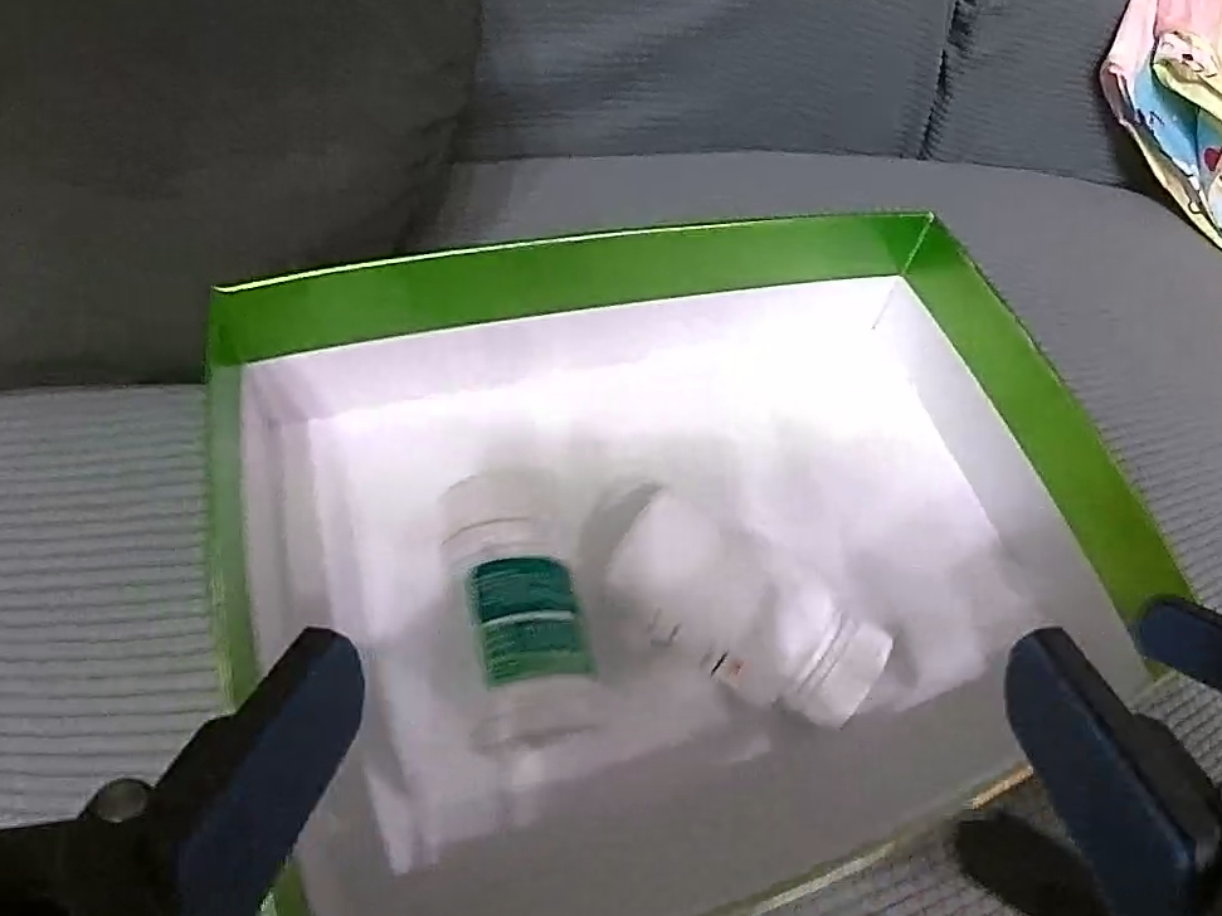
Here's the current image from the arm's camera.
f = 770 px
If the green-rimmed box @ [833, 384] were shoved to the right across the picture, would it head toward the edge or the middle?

The edge.

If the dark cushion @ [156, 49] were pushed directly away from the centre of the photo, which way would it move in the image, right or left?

Left.

